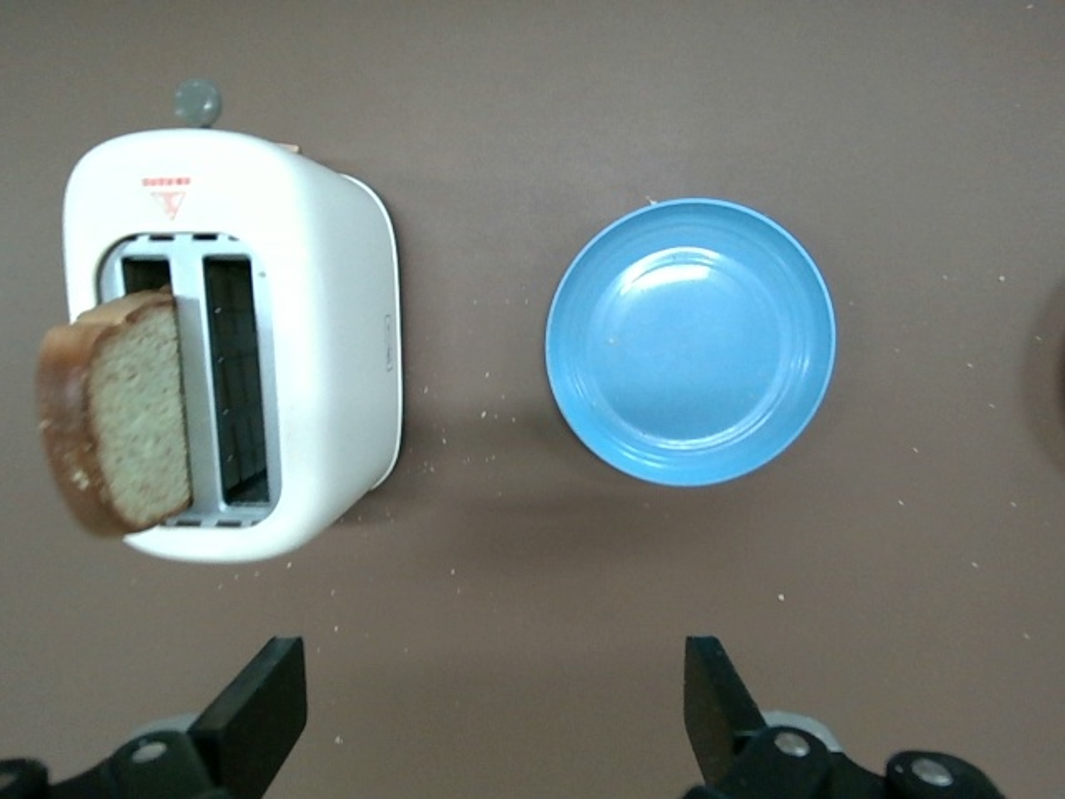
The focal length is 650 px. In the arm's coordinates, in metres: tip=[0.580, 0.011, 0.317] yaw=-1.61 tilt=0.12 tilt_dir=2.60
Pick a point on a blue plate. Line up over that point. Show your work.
Blue plate: pixel (693, 323)
Where the gripper would land: (548, 408)
Gap right in the picture ≈ 0.104 m
Gap up in the picture ≈ 0.061 m
Picture right, in the arm's axes = (cos(yaw), sin(yaw)) = (cos(-1.61), sin(-1.61)) = (-0.039, -0.999)
Picture up, in the arm's axes = (-sin(yaw), cos(yaw)) = (0.999, -0.039)
Move = gap right × picture right + gap up × picture up = 0.104 × (-0.039, -0.999) + 0.061 × (0.999, -0.039) = (0.057, -0.106) m
Goal = tip + move = (0.580, 0.011) + (0.057, -0.106) = (0.637, -0.095) m
Distance to move = √(0.057² + (-0.106)²) = 0.120 m
Lined up before the move (within 0.02 m)? 0.120 ≥ 0.02, so no
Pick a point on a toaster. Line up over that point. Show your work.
Toaster: pixel (272, 245)
Where the gripper would land: (548, 408)
Gap right in the picture ≈ -0.126 m
Gap up in the picture ≈ 0.113 m
Picture right, in the arm's axes = (cos(yaw), sin(yaw)) = (cos(-1.61), sin(-1.61)) = (-0.039, -0.999)
Picture up, in the arm's axes = (-sin(yaw), cos(yaw)) = (0.999, -0.039)
Move = gap right × picture right + gap up × picture up = -0.126 × (-0.039, -0.999) + 0.113 × (0.999, -0.039) = (0.118, 0.121) m
Goal = tip + move = (0.580, 0.011) + (0.118, 0.121) = (0.698, 0.132) m
Distance to move = √(0.118² + 0.121²) = 0.169 m
Lined up before the move (within 0.02 m)? 0.169 ≥ 0.02, so no
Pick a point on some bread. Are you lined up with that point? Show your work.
Bread: pixel (108, 367)
Where the gripper would land: (548, 408)
Gap right in the picture ≈ -0.175 m
Gap up in the picture ≈ 0.062 m
Picture right, in the arm's axes = (cos(yaw), sin(yaw)) = (cos(-1.61), sin(-1.61)) = (-0.039, -0.999)
Picture up, in the arm's axes = (-sin(yaw), cos(yaw)) = (0.999, -0.039)
Move = gap right × picture right + gap up × picture up = -0.175 × (-0.039, -0.999) + 0.062 × (0.999, -0.039) = (0.069, 0.172) m
Goal = tip + move = (0.580, 0.011) + (0.069, 0.172) = (0.649, 0.183) m
Distance to move = √(0.069² + 0.172²) = 0.185 m
Lined up (within 0.02 m)? 0.185 ≥ 0.02, so no
